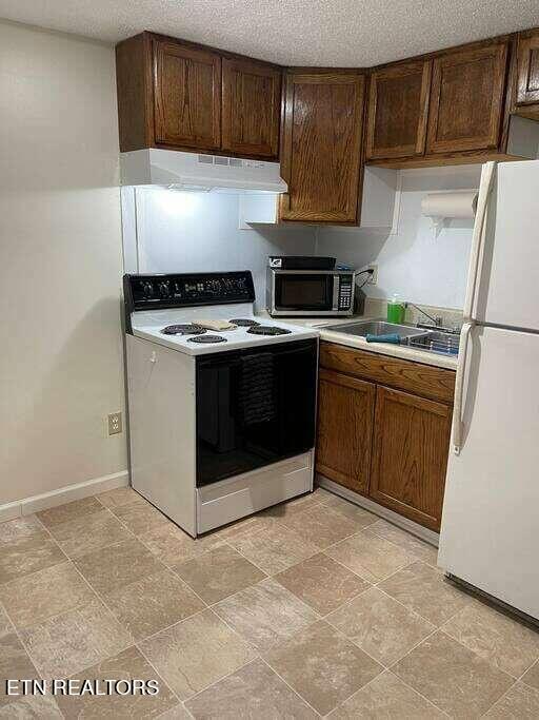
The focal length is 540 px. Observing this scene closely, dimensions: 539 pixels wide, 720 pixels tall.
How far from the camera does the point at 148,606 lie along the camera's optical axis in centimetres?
210

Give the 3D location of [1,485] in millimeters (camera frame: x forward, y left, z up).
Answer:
(2645, 1316, -615)

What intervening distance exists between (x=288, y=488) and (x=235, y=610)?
2.92 feet

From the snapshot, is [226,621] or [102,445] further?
[102,445]

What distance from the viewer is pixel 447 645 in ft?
6.34

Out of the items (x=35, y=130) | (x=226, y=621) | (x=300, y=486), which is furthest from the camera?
(x=300, y=486)

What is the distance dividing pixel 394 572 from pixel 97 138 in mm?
2451

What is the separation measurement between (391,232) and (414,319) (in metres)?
0.54

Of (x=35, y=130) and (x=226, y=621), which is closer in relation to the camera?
(x=226, y=621)

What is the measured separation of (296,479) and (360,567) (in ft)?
2.20

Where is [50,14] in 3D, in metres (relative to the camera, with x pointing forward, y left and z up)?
(2.21, 0.90, 1.42)

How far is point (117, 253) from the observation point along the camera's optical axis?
2.81 metres

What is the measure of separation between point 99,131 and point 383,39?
4.56 feet

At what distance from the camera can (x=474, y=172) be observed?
2.76 metres

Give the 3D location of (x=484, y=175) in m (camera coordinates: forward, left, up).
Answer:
(1.88, -0.75, 0.64)

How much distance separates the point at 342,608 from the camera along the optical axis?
6.94ft

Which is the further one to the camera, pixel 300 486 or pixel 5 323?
pixel 300 486

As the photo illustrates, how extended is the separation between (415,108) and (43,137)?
177 cm

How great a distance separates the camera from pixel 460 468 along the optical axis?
2117 millimetres

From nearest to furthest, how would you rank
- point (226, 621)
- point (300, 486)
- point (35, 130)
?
point (226, 621), point (35, 130), point (300, 486)

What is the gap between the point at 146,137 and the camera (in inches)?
96.7

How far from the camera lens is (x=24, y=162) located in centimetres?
245

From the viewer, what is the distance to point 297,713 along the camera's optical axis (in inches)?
65.1
